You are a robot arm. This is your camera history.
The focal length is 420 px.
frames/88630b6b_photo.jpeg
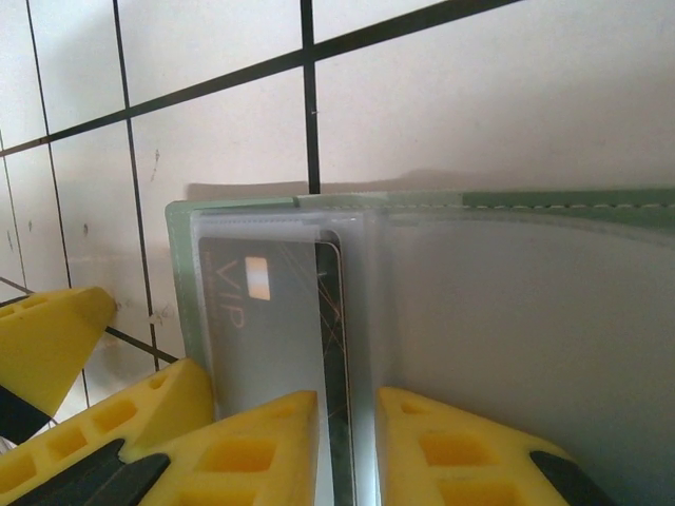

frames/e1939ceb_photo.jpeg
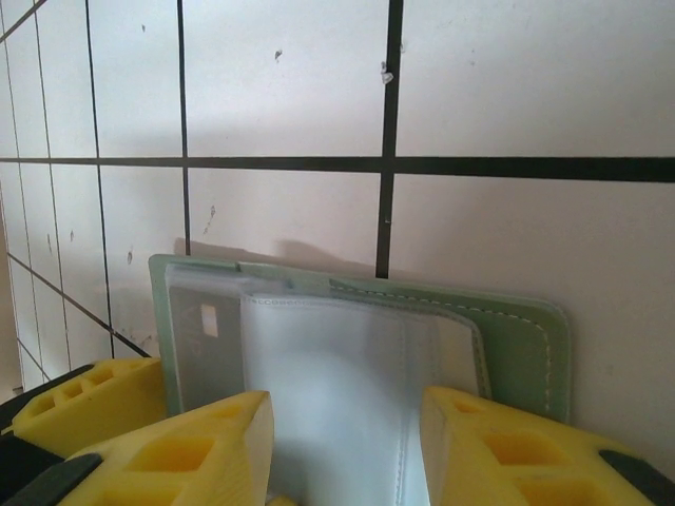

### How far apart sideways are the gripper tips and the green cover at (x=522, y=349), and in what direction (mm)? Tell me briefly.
Estimate: 35 millimeters right.

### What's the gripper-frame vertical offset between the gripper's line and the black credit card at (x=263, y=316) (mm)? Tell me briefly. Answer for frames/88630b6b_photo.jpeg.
I'd say 6 millimeters up.

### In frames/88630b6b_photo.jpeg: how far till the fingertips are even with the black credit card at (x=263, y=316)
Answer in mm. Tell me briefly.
Roughly 29 millimeters ahead of the tips.

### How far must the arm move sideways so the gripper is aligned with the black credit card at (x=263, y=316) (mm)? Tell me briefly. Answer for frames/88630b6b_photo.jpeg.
23 millimeters left, more or less.

